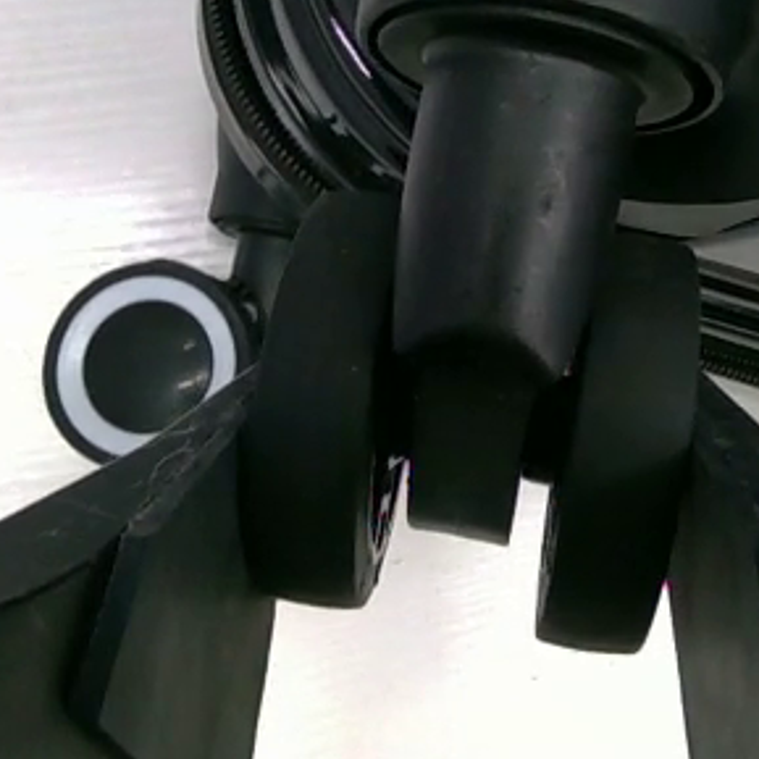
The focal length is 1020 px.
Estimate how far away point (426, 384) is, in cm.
11.2
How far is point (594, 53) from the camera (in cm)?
10.6
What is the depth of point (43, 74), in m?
0.297
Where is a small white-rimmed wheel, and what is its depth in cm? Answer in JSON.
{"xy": [156, 332], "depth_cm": 29.3}
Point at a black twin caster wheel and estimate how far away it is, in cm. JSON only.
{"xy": [337, 416], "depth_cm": 11.1}
